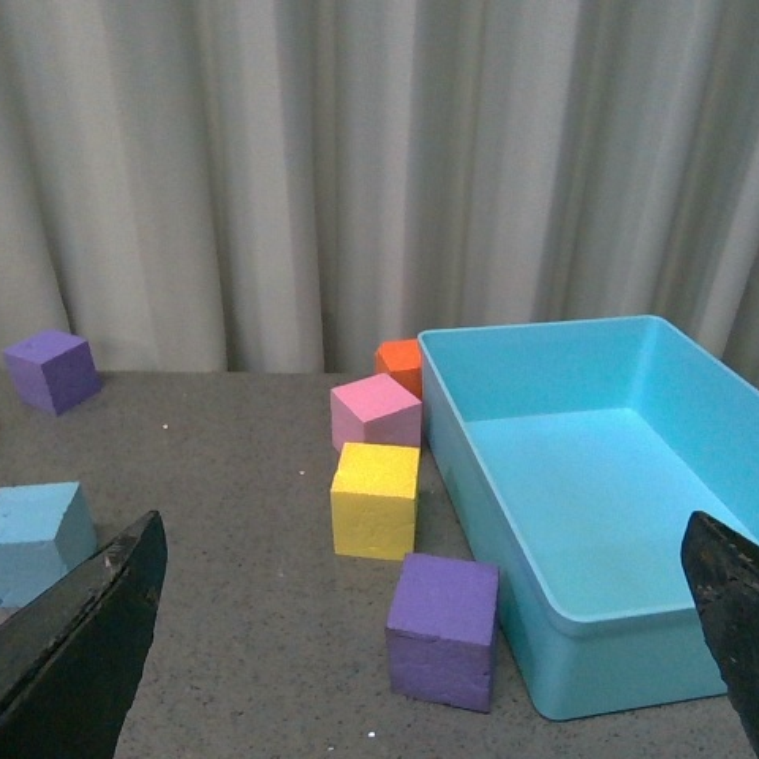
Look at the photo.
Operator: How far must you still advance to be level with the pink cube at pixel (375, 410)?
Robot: Only counting the approach direction, the pink cube at pixel (375, 410) is forward of the fingertip plane by 36.9 cm.
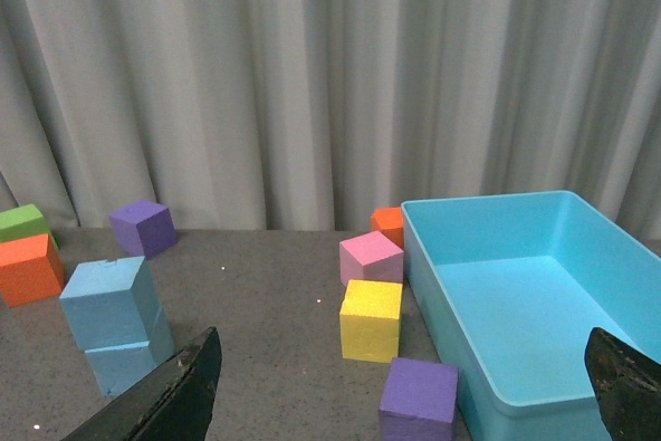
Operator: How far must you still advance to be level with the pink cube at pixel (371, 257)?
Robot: Only counting the approach direction, the pink cube at pixel (371, 257) is forward of the fingertip plane by 36.8 cm.
